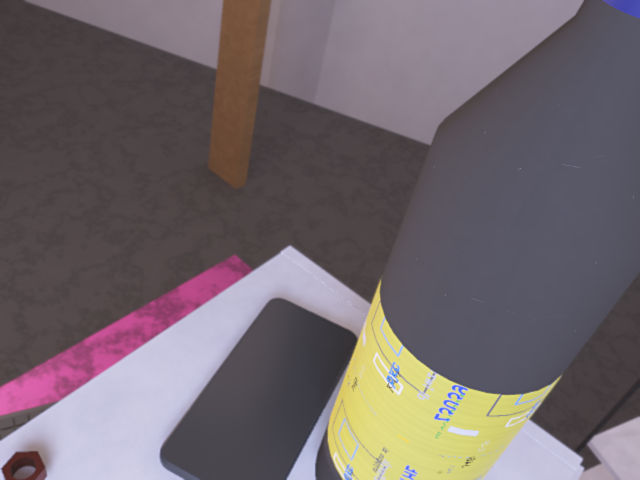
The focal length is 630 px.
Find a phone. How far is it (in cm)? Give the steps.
Location: (262, 398)
Opposite edges: (213, 376), (313, 429)
Size in the image = √((313 - 213)² + (429 - 376)²) = 113 px
True size ≈ 7.2 cm
Distance = focal length × true size / size in the image = 630 × 7.2 / 113 = 40.1 cm
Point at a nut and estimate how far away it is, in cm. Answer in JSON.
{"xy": [22, 462], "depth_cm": 34.3}
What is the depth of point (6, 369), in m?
1.759
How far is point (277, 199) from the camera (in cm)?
252.9
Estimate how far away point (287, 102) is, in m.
3.089
